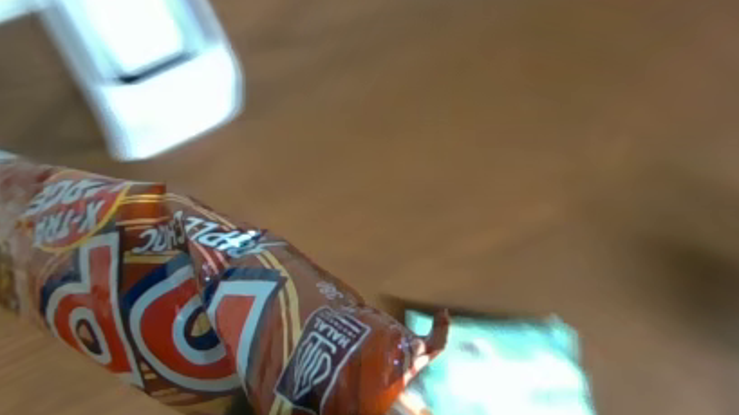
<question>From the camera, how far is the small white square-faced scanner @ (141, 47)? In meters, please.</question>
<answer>It's 0.362 m away.</answer>
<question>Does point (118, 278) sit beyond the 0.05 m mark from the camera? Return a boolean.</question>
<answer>true</answer>
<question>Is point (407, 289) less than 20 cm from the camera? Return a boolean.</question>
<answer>false</answer>
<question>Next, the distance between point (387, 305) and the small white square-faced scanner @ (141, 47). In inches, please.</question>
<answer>Looks like 9.5 in.</answer>
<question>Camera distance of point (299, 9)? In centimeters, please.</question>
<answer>It's roughly 49.5 cm from the lens.</answer>
